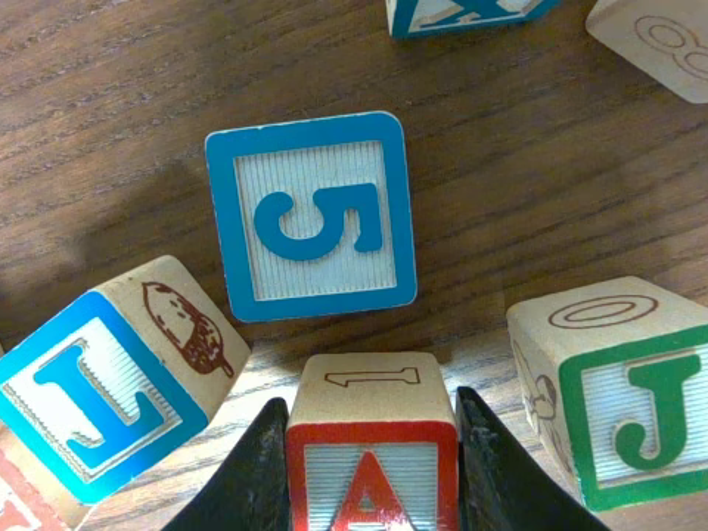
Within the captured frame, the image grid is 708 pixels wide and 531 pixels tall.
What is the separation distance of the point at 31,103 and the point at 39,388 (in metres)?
0.061

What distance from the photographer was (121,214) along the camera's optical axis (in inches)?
4.16

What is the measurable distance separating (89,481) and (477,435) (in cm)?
6.7

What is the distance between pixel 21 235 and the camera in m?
0.107

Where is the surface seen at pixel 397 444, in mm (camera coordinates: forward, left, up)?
(79, -7, -30)

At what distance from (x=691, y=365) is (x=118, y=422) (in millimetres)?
95

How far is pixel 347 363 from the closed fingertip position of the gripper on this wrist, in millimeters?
16

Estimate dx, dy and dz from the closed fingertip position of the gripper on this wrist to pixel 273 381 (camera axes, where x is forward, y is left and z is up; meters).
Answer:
(0.018, 0.020, 0.007)

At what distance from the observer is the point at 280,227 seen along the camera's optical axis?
7.4 cm

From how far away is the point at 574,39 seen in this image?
0.313 feet

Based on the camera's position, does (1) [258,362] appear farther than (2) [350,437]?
Yes

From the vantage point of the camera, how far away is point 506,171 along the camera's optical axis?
0.332 feet

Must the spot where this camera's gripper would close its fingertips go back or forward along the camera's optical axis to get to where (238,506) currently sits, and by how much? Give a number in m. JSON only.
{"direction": "back", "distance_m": 0.036}

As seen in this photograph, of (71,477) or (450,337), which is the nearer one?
(71,477)

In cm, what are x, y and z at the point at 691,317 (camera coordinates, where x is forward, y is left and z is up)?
(7.8, -5.6, -0.9)

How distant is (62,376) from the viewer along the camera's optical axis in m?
0.080

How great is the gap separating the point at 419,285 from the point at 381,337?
1.5 cm

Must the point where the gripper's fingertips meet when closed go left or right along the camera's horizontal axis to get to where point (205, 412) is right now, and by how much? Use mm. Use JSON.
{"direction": "left", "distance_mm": 26}

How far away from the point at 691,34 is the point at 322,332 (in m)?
0.088

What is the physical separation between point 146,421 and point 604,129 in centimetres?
10.5

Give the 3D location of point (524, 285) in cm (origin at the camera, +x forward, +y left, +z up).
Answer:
(10.6, -3.8, -0.4)

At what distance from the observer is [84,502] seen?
0.085 m

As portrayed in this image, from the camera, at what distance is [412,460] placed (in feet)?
0.261

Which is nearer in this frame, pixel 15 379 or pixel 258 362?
pixel 15 379

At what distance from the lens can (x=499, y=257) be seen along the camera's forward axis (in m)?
0.105
